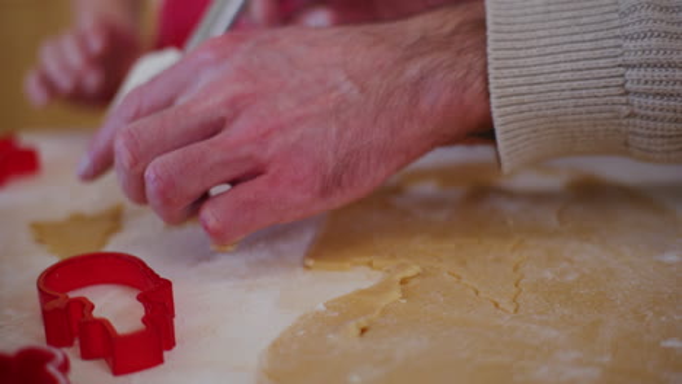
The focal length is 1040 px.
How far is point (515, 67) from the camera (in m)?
0.486
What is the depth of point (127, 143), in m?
0.483
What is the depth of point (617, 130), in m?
0.491
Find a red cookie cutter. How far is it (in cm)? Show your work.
Location: (102, 330)
Edges: (38, 278), (174, 341)
Size in pixels = √((174 − 38)² + (341 − 278)²) = 150 px
True size ≈ 6.0 cm
Distance = focal length × true size ÷ size in pixels = 1040 × 6.0 ÷ 150 = 41.6 cm
